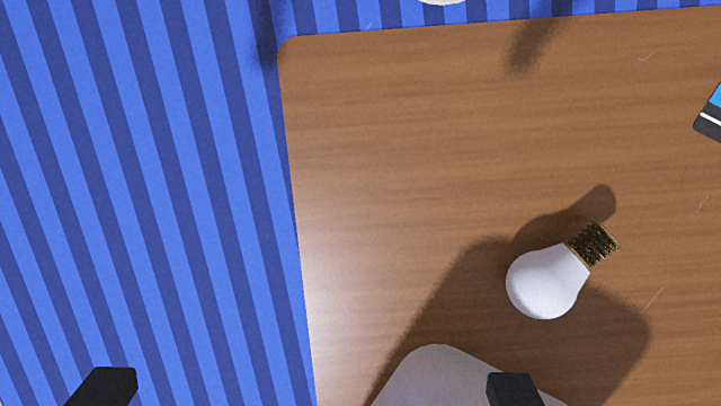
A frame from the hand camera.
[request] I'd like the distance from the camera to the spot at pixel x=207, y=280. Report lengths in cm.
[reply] 23.3cm or so.
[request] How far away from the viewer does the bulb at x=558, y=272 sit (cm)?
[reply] Around 20.6cm.
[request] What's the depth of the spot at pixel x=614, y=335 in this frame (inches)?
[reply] Its depth is about 9.7in.
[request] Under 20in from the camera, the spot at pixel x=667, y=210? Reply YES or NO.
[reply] YES
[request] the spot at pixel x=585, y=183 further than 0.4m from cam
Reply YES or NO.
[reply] NO
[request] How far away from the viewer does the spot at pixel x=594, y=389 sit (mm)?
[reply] About 256mm.
